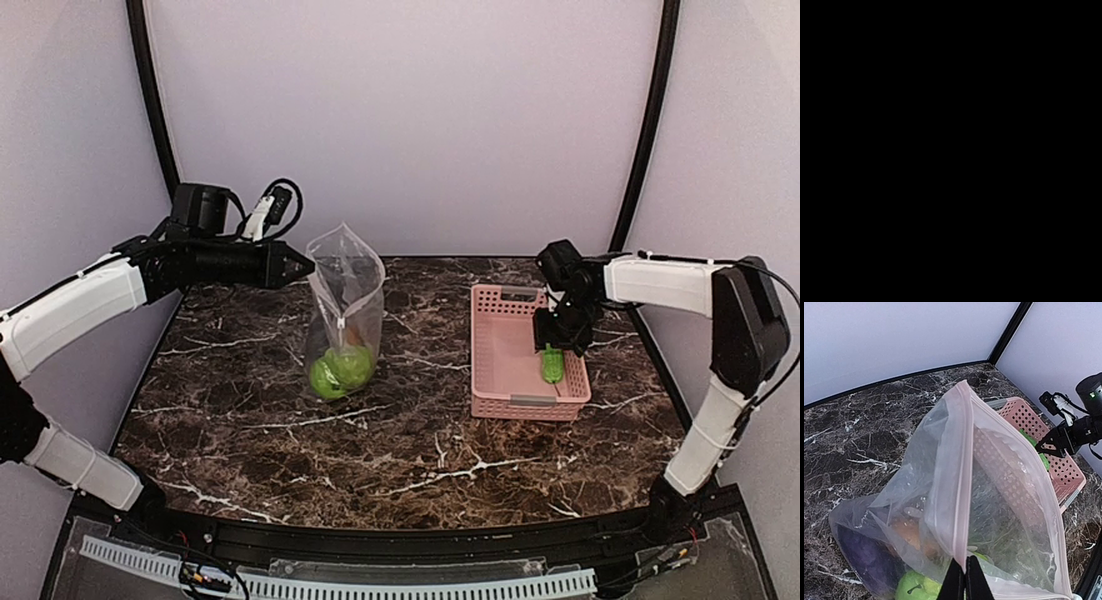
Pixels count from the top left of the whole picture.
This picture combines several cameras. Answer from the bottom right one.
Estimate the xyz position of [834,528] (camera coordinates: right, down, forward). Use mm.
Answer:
(-196, 126, 297)

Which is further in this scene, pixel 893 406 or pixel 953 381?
pixel 953 381

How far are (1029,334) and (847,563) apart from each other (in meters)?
0.891

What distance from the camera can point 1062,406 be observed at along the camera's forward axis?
1.352ft

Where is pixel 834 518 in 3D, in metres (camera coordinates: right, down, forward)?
(-0.199, 0.112, 0.305)

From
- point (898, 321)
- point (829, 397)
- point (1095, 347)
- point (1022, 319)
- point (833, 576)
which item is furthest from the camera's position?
point (1022, 319)

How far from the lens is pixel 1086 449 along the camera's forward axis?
2.334 ft

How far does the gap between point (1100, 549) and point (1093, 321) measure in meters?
0.717

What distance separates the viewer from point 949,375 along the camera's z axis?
2.125ft

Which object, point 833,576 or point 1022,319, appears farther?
point 1022,319

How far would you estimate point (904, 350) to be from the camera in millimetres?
523

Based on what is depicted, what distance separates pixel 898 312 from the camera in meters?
0.410

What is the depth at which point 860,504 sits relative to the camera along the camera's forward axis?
33.4cm

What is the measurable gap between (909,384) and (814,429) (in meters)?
0.281

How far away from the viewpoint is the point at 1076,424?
1.287 ft

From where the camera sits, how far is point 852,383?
0.488 meters

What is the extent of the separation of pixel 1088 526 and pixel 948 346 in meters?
0.688
